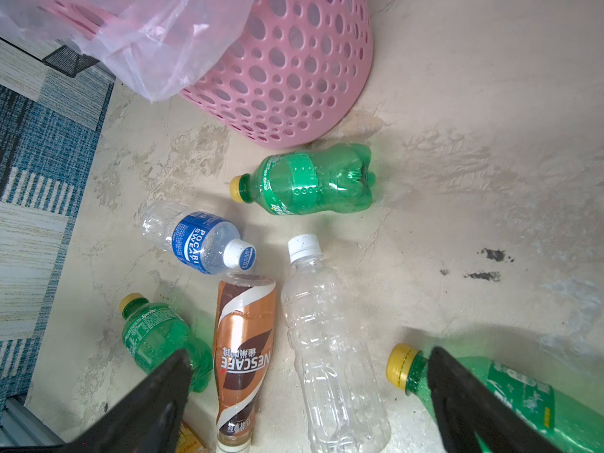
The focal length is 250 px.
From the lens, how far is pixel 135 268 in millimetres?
422

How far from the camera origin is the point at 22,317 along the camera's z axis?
54.7 cm

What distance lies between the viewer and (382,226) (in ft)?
0.806

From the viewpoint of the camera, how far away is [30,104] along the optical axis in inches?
21.58

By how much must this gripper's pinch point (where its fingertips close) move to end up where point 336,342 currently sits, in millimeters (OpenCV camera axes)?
(25, 32, 96)

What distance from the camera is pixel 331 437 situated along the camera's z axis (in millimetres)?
174

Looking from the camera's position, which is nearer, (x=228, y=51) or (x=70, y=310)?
(x=228, y=51)

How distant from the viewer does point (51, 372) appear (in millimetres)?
474

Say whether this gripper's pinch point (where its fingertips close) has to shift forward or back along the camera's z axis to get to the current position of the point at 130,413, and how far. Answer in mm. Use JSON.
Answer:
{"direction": "back", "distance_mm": 27}

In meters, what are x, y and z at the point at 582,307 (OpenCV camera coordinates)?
(0.192, 0.052, 0.170)

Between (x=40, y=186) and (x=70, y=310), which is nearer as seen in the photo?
(x=70, y=310)

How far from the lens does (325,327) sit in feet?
0.639

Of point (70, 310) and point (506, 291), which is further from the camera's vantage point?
point (70, 310)

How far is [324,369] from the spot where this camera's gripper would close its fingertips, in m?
0.103

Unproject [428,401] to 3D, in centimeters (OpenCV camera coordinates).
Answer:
(8.6, 11.1, 17.2)

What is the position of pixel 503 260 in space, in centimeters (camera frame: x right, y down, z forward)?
(15.8, 2.5, 19.6)

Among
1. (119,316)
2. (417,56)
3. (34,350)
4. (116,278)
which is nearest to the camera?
(417,56)

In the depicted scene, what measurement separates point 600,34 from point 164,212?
441 millimetres

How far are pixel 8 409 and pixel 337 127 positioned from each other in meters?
0.793

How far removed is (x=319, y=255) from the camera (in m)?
0.238

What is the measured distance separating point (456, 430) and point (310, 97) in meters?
0.238

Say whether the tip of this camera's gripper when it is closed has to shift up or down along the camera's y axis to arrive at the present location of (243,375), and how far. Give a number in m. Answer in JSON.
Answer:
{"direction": "down", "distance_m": 0.076}

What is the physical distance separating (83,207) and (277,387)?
0.563 metres

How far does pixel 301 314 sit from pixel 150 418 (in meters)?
0.136

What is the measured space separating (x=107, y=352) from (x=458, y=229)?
51.4 cm

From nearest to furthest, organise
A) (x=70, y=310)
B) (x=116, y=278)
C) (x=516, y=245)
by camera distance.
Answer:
(x=516, y=245)
(x=116, y=278)
(x=70, y=310)

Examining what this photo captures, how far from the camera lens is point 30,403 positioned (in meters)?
0.485
